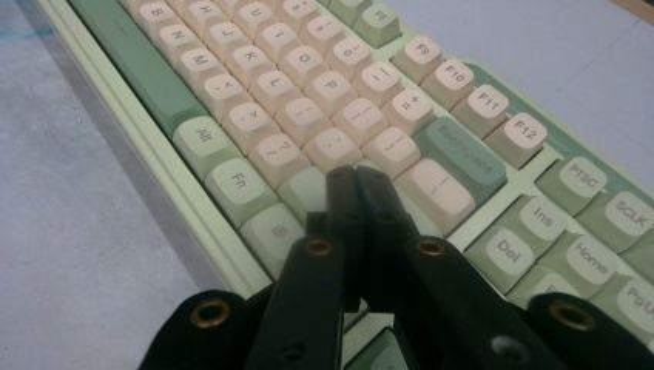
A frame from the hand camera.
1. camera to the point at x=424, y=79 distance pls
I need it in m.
0.151 m
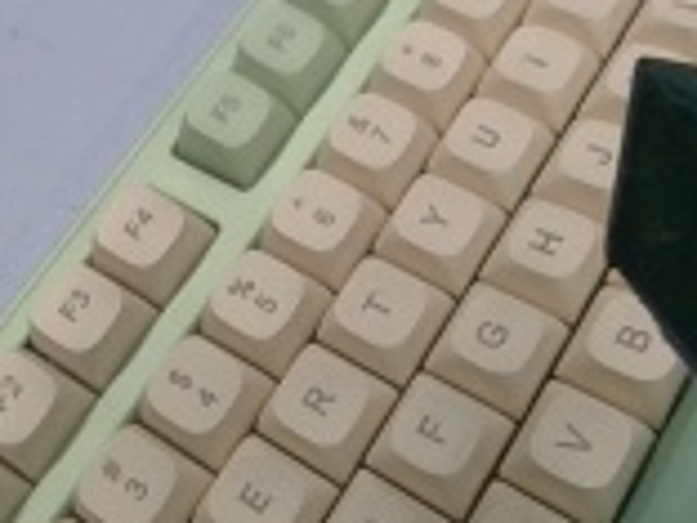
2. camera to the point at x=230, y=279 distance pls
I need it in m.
0.170 m
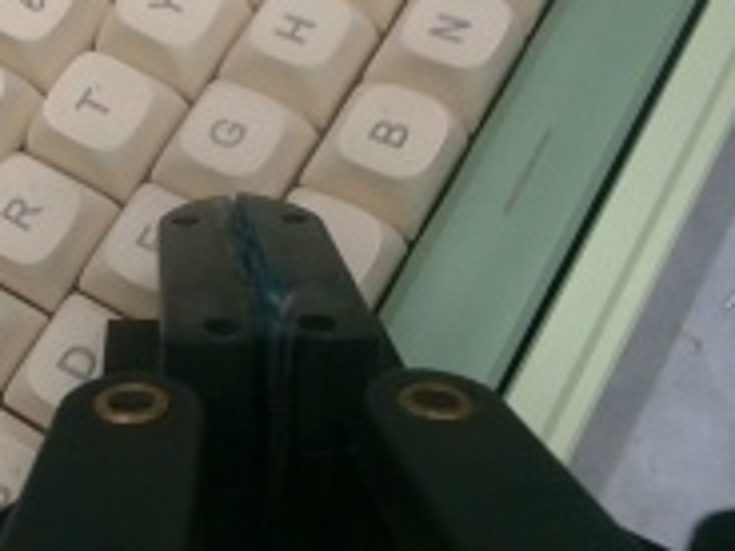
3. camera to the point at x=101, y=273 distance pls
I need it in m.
0.110 m
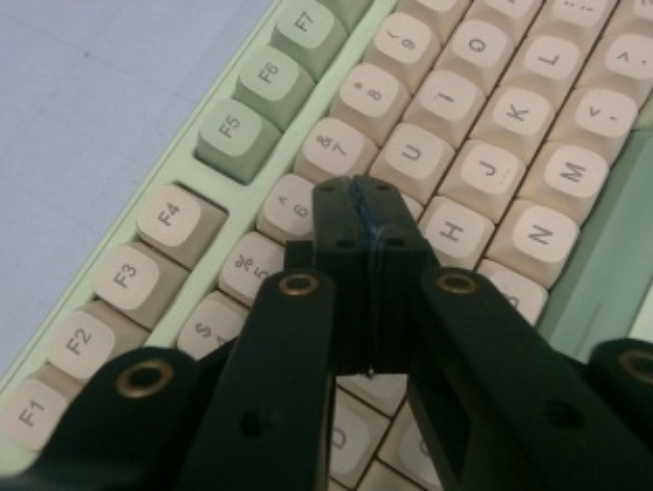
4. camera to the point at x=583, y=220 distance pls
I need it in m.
0.114 m
